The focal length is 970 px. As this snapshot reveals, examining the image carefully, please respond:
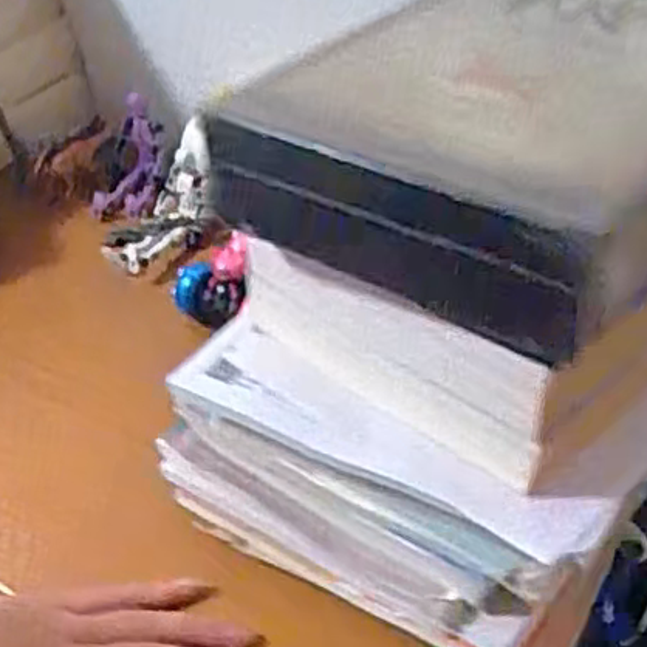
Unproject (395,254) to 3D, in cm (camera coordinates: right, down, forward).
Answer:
(2.7, -2.5, 36.2)

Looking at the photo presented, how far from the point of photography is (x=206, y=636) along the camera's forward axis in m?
0.448

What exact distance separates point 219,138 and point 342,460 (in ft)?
0.465

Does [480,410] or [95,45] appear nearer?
[480,410]

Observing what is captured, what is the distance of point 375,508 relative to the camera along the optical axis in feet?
1.393

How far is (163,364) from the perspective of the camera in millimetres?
669

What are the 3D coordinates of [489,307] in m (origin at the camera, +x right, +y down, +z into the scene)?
(0.059, -0.006, 0.342)

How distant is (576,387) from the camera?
37.3cm

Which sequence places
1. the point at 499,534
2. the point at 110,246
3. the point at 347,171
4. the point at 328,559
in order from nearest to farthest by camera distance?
1. the point at 347,171
2. the point at 499,534
3. the point at 328,559
4. the point at 110,246

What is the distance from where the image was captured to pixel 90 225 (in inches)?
29.59

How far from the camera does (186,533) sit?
0.584 metres

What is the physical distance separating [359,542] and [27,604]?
160 millimetres

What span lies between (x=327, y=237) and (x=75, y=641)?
8.61 inches

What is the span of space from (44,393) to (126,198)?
0.592 ft

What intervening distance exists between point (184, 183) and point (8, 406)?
20.5cm

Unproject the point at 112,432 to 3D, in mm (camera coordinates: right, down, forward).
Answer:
(-134, 70, 623)

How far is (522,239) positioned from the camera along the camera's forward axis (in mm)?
315

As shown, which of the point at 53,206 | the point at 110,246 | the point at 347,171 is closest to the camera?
the point at 347,171

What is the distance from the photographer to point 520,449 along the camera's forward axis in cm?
36.8

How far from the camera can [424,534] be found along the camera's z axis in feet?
1.350

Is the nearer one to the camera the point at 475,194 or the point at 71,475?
the point at 475,194

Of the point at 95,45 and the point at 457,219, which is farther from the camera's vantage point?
the point at 95,45

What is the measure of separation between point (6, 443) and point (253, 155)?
1.042 feet
